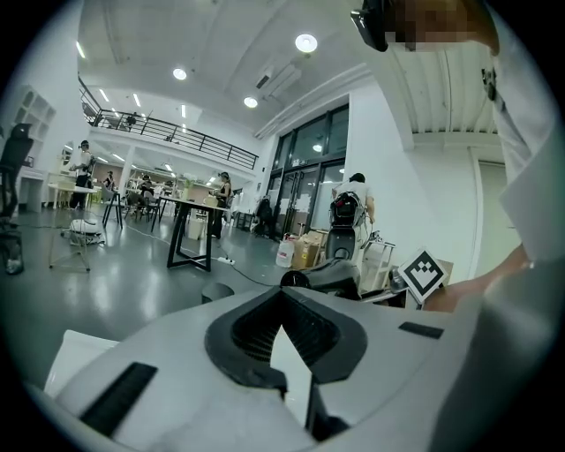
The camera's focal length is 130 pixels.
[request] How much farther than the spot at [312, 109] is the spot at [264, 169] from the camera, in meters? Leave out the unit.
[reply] 1.91
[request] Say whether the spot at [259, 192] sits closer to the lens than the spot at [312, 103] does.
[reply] no
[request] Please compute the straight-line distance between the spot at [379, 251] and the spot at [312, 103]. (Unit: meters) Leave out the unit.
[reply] 4.83
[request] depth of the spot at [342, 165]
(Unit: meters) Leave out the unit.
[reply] 3.02
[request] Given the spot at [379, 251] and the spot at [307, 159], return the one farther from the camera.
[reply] spot at [307, 159]
